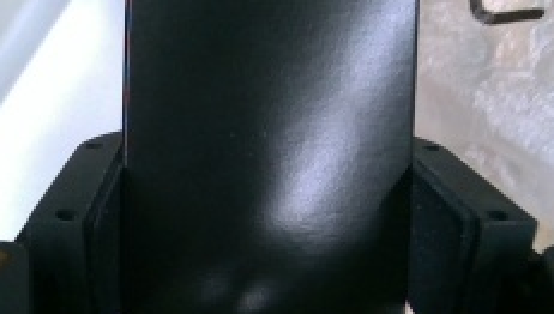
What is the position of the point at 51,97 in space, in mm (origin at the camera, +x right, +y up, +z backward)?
(-131, 35, -291)

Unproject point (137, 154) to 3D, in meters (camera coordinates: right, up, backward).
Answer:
(-0.025, 0.000, -0.091)

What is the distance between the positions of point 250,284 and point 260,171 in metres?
0.020

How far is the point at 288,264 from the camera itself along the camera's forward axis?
9.3 centimetres

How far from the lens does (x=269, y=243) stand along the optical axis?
93 mm

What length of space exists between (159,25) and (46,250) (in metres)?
0.044

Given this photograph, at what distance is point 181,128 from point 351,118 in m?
0.030

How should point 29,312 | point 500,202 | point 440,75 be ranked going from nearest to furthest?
point 29,312
point 500,202
point 440,75

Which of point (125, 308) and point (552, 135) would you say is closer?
point (125, 308)

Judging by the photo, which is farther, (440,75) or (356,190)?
(440,75)

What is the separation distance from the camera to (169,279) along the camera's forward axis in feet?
0.299

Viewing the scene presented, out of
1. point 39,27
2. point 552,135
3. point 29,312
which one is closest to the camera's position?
point 29,312

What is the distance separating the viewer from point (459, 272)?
3.22 inches

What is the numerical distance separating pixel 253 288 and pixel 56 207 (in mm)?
37

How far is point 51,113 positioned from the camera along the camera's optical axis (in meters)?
0.289

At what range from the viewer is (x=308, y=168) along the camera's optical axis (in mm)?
94

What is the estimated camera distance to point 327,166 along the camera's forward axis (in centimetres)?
9.5

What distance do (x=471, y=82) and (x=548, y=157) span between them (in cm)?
4.1

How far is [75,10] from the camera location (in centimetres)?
29.9

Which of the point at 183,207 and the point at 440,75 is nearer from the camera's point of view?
the point at 183,207

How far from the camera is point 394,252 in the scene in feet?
0.314

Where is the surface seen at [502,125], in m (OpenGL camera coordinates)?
(0.087, 0.012, -0.212)

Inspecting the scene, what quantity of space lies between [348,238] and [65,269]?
0.160ft
